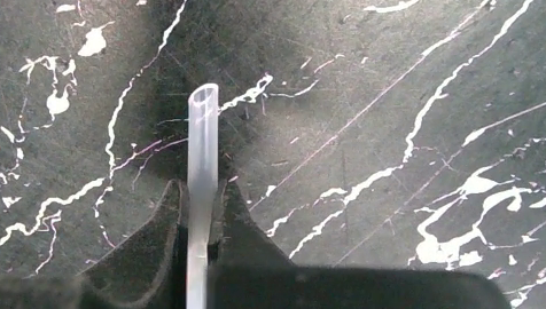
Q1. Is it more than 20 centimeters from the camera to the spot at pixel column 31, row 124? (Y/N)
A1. N

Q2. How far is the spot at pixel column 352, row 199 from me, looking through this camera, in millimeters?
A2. Approx. 164 millimeters

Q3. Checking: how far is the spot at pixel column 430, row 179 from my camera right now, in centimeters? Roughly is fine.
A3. Approx. 16 centimeters

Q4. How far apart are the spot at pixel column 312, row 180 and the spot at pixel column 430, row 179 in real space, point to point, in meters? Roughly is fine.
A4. Approx. 0.04 meters

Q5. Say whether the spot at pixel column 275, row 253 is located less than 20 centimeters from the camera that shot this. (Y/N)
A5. Y

